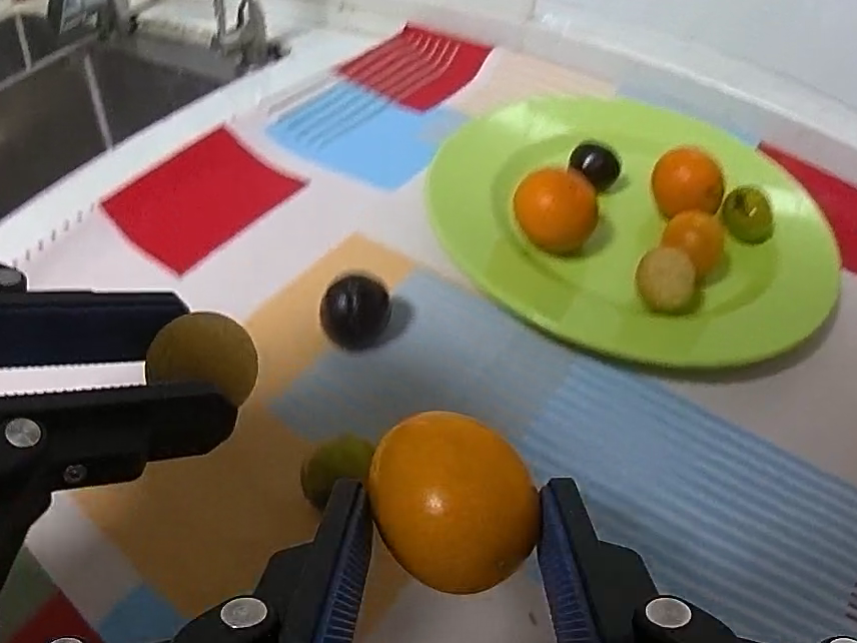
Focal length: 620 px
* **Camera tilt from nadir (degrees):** 43 deg
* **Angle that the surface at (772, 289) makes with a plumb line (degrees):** 72 deg
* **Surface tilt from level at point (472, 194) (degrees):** 16 deg
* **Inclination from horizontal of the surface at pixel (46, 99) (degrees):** 82 deg
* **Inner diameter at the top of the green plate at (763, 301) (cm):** 19.5cm
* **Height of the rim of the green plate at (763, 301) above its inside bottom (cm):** 1.5cm
